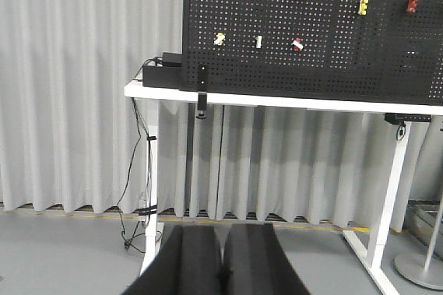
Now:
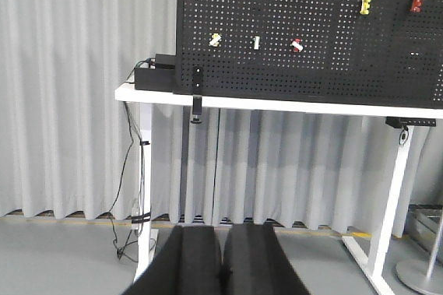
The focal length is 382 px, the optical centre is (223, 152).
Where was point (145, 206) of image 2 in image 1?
[152, 199]
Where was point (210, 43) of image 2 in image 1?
[215, 43]
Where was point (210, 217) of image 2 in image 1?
[214, 211]
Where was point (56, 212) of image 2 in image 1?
[65, 205]
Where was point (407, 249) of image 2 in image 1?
[406, 243]
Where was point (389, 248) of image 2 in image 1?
[388, 241]
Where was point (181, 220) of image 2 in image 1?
[186, 214]
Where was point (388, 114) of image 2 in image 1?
[386, 111]
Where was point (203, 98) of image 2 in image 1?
[208, 94]
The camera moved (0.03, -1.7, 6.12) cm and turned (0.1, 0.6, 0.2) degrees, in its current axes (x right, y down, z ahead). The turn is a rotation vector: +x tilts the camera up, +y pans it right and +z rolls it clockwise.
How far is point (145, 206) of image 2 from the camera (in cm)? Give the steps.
Same point in image 1: (152, 199)
Lens distortion: small
Without the rotation = (152, 199) rotated by (-0.1, -0.6, -0.2) degrees = (148, 200)
Parallax in y = 200 - 206 = -6 px, too small to triangulate
Depth by eye: about 157.1 cm
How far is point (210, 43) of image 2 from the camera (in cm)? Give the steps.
Same point in image 1: (215, 43)
Lens distortion: small
Without the rotation = (215, 43) rotated by (-0.1, -0.6, -0.2) degrees = (211, 44)
Parallax in x = 211 - 210 = 1 px, too small to triangulate
Depth by eye: about 117.3 cm
